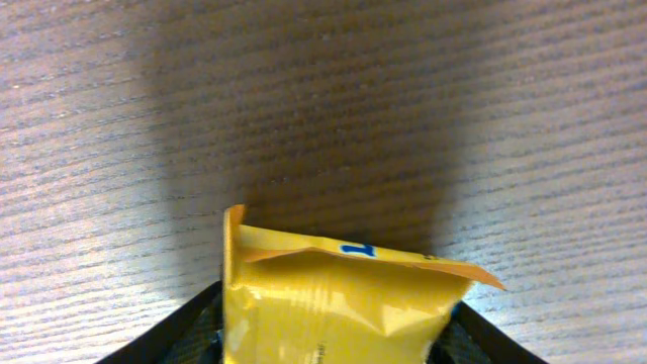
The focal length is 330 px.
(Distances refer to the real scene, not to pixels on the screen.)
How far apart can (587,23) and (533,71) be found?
14 millimetres

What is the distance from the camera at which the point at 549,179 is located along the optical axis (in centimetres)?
8.2

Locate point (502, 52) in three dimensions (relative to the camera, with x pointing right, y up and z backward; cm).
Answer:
(3.9, 2.9, -7.1)

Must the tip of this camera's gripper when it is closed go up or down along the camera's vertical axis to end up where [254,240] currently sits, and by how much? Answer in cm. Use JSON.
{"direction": "up", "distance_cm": 2.0}

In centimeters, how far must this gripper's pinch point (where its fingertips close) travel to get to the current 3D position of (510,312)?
5.7

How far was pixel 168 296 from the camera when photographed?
3.78 inches

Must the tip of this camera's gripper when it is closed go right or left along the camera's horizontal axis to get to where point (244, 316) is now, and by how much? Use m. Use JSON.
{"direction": "left", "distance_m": 0.017}

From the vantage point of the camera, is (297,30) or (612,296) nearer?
(297,30)

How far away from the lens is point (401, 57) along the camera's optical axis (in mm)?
72

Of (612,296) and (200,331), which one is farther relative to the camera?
(612,296)

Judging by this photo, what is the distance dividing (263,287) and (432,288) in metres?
0.035

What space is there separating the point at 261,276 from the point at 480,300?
6.7 centimetres

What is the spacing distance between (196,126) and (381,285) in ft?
0.182

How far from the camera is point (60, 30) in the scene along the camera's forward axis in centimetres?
7.0

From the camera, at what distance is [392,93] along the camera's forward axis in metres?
0.075

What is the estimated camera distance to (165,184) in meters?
0.083

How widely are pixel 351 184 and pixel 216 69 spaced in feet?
0.135

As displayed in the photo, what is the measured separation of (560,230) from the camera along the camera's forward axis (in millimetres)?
87

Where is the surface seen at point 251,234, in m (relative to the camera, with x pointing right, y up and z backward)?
(-0.019, -0.013, -0.082)

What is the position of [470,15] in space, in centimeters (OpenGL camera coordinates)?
(3.0, 3.5, -6.9)

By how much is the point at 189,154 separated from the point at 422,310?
64mm

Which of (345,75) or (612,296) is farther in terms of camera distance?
(612,296)

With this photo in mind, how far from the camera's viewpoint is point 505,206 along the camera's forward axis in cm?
8.5

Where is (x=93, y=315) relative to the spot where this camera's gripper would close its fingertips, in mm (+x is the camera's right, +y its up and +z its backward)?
(-70, -7, -3)

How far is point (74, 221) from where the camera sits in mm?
87
